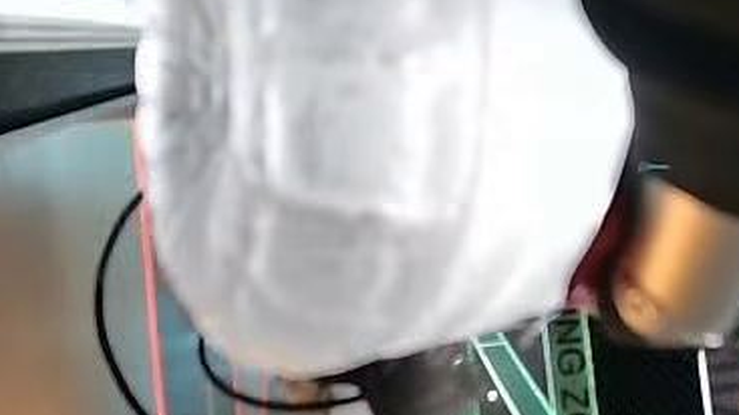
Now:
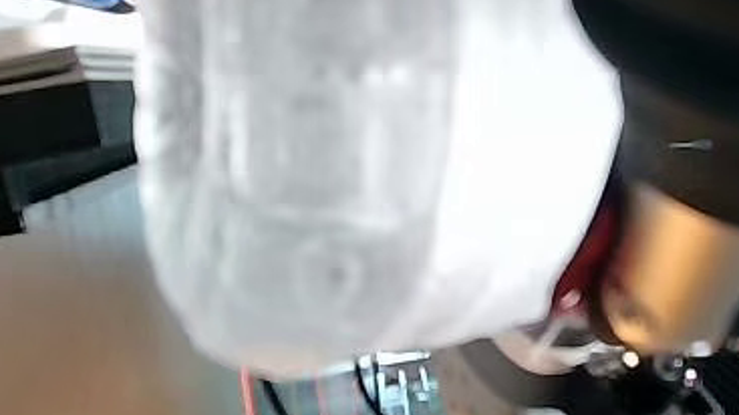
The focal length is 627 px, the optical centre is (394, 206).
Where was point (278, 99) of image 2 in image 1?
moved
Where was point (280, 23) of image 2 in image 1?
moved
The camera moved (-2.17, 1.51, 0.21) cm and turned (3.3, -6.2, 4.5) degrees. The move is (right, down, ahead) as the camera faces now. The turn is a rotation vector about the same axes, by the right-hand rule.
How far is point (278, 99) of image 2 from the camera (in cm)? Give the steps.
Match in image 1: it moved, so can't triangulate
Depth by eye ≈ 7.4 cm
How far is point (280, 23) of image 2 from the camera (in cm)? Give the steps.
Match in image 1: it moved, so can't triangulate
Depth by eye ≈ 7.1 cm
